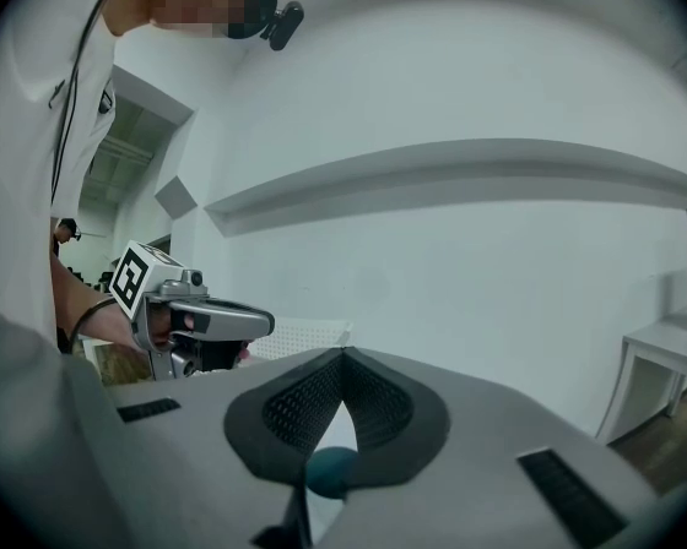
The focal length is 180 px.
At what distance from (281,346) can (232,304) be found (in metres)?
0.38

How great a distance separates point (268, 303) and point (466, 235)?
0.94m

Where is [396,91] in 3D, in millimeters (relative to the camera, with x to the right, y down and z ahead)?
(209, -708, 500)

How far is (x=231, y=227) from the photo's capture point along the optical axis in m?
1.01

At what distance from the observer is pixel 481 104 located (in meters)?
0.40

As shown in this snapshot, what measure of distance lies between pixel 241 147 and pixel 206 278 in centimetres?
76.2

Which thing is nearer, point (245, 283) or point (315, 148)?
point (315, 148)

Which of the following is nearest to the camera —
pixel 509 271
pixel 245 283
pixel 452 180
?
pixel 509 271

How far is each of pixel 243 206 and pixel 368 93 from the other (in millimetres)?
868

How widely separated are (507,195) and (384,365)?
81.8cm

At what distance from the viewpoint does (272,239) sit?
890 millimetres

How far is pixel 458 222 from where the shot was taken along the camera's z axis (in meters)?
0.60

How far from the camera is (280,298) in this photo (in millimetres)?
876

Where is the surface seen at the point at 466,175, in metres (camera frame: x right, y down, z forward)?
(0.483, -0.375, 0.575)

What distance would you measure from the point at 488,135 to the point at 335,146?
1.766 ft

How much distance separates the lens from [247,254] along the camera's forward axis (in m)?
0.96

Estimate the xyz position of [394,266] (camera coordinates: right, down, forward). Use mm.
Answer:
(193, -29, 684)

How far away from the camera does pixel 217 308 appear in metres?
0.17

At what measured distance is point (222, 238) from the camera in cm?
102.1

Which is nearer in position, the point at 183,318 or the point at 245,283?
the point at 183,318

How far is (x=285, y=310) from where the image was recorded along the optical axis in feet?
2.84

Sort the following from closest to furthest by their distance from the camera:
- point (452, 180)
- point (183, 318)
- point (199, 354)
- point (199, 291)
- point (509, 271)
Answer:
point (183, 318), point (199, 354), point (199, 291), point (509, 271), point (452, 180)

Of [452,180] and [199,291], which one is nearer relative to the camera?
[199,291]
